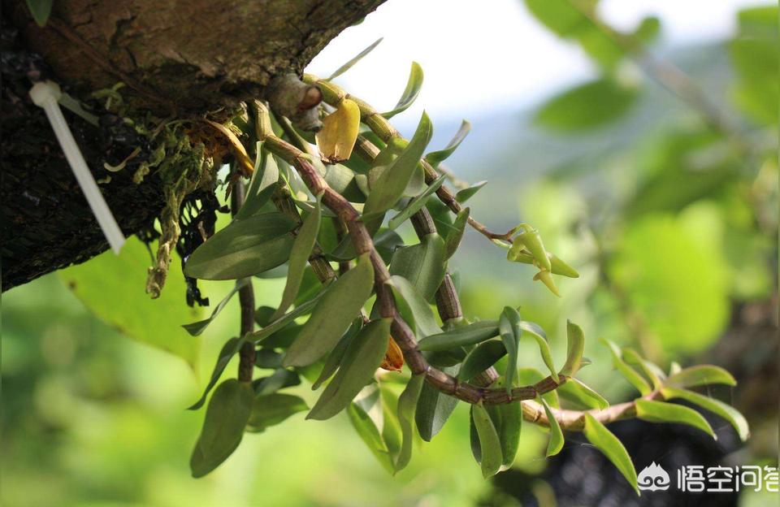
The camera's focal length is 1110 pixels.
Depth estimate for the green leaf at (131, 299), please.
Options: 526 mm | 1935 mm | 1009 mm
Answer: 526 mm
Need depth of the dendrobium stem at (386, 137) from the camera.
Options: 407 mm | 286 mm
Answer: 407 mm
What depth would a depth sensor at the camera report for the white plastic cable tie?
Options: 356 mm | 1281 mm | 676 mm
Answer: 356 mm
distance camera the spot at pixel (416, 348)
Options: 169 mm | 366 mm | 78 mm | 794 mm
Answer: 366 mm
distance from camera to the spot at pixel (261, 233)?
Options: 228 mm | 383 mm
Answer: 383 mm
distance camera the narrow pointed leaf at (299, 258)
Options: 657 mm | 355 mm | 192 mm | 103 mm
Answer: 355 mm
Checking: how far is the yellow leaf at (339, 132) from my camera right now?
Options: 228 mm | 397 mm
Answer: 397 mm
